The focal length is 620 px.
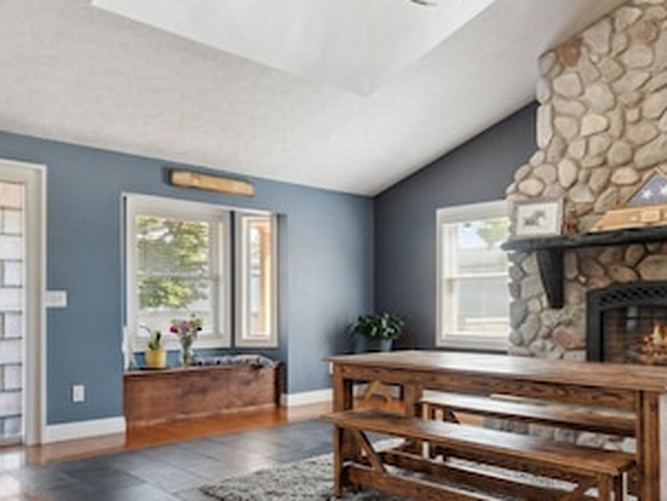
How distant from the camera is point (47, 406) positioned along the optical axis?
465cm

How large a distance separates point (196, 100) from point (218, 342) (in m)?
2.59

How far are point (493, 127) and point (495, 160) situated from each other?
0.33m

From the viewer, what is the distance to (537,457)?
7.63 feet

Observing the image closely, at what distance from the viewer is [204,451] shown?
425 cm

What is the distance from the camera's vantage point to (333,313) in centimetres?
668

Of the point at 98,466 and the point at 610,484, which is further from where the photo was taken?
the point at 98,466

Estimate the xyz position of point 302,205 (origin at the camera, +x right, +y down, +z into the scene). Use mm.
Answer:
(-310, -441, 6499)

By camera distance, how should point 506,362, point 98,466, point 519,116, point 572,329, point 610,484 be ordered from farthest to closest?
point 519,116 > point 572,329 > point 98,466 > point 506,362 > point 610,484

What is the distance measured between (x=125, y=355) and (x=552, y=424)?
3894 millimetres

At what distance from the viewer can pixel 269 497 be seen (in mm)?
3121

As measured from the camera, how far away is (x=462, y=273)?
6317mm

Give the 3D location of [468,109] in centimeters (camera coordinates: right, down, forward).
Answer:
(123, -124, 574)

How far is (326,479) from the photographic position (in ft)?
11.2

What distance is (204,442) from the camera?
14.9 feet

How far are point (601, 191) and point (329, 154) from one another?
2.43 m

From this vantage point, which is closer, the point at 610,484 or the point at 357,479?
the point at 610,484

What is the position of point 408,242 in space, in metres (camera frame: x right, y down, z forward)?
(0.83, -0.06, 6.78)

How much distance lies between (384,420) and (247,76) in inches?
108

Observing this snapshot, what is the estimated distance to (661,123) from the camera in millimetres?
4533

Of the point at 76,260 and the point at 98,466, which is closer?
the point at 98,466

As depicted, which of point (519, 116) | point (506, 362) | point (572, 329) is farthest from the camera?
point (519, 116)

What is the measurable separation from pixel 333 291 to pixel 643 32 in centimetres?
364
